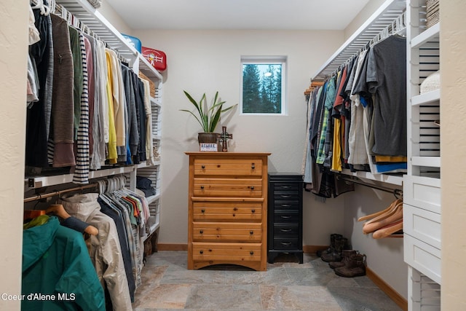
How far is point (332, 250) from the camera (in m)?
3.129
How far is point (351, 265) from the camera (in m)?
2.758
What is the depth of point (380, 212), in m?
1.698
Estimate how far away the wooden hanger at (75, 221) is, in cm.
164.7
